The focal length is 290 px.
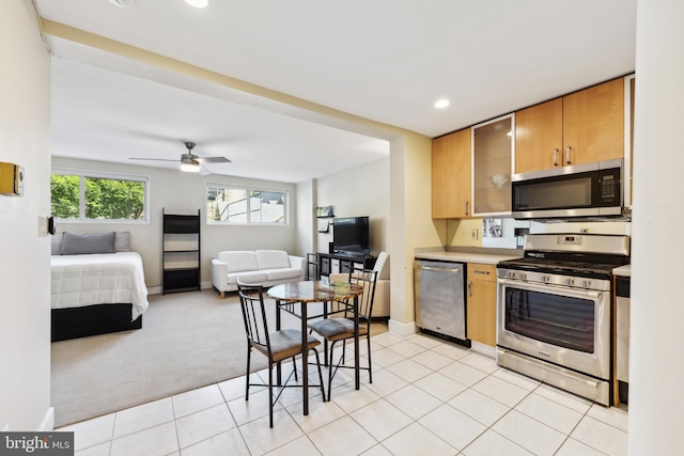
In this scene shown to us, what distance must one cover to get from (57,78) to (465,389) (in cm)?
427

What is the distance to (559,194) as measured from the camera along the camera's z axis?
2.59m

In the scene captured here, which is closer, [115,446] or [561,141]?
[115,446]

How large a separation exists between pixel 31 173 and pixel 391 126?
2981 mm

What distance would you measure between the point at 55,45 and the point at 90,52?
167 mm

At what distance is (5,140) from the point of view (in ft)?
4.04

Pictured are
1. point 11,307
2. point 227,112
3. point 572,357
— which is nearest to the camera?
point 11,307

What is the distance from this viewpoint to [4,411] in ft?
3.99

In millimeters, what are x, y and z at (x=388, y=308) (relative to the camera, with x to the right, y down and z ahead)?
(644, 1110, 4039)

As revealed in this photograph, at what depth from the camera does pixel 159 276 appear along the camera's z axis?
5.86 metres

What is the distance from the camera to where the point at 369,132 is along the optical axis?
330cm

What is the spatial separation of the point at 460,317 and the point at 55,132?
5514 millimetres

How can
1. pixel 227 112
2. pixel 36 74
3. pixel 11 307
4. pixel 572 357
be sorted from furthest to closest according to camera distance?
pixel 227 112, pixel 572 357, pixel 36 74, pixel 11 307

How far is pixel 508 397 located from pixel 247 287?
2126 mm

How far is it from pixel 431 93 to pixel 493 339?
7.80 feet

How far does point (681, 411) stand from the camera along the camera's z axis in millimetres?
572

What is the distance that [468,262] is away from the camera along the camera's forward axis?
3.01 metres

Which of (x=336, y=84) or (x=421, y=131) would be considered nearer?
(x=336, y=84)

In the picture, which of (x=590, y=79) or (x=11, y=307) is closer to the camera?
(x=11, y=307)

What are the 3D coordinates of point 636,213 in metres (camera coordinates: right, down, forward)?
(0.79, -0.04, 0.78)

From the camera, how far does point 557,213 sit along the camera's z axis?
2596 mm

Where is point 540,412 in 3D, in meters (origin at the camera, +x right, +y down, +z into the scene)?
(1.39, 1.30, 2.04)

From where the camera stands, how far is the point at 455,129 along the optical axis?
3432 millimetres
